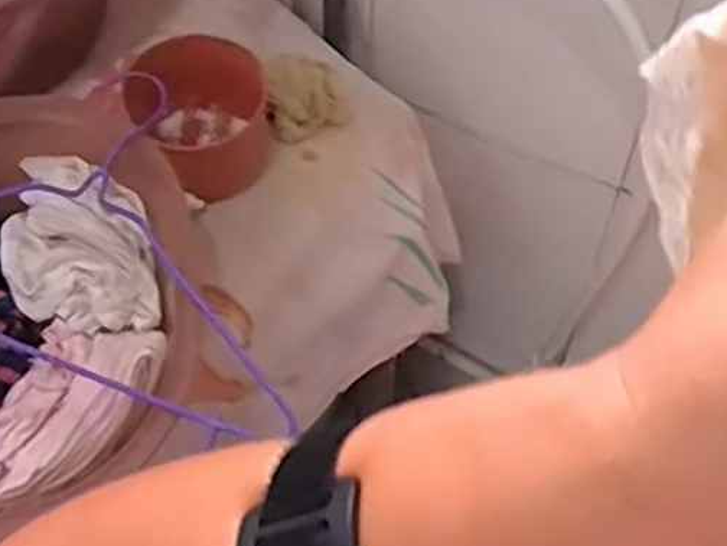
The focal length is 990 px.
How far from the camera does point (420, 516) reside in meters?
0.22

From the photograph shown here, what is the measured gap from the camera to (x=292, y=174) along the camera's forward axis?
766 millimetres

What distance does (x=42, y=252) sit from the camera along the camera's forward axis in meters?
0.62

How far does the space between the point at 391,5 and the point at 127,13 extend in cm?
29.4

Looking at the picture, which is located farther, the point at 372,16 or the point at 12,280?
the point at 372,16

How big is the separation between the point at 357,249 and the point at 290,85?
0.14 meters

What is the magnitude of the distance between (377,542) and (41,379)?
42.7 cm

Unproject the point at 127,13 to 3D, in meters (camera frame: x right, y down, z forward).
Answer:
(-0.240, -0.263, 0.978)

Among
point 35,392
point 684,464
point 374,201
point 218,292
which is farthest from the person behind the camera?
point 374,201

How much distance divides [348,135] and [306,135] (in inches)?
1.46

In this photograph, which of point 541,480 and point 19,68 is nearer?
point 541,480

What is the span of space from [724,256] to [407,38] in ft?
2.32

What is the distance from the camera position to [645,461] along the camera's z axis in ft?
0.65

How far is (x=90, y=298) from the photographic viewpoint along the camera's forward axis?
0.61 m

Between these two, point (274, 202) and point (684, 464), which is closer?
point (684, 464)

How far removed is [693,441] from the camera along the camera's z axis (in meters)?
0.19

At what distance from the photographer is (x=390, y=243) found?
2.508 feet

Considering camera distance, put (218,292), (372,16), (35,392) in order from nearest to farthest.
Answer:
(35,392)
(218,292)
(372,16)

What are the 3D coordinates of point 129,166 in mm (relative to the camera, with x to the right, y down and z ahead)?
(-152, -69, 628)

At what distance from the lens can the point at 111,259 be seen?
618 millimetres

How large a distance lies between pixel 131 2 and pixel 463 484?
867 mm

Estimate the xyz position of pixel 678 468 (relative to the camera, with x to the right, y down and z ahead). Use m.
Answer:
(0.059, 0.037, 0.195)

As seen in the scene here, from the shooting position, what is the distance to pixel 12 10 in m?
0.66
